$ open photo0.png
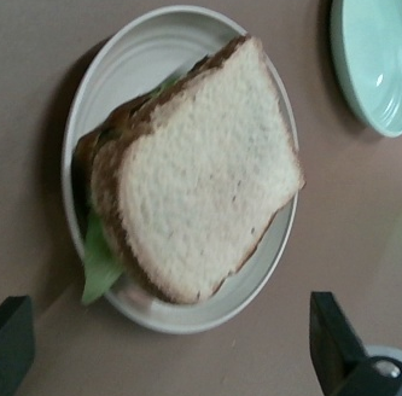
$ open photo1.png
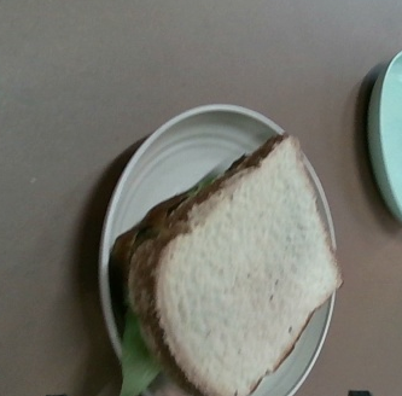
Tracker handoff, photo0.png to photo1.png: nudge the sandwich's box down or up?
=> down
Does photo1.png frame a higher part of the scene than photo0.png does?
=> yes
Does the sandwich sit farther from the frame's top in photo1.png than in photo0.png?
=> yes
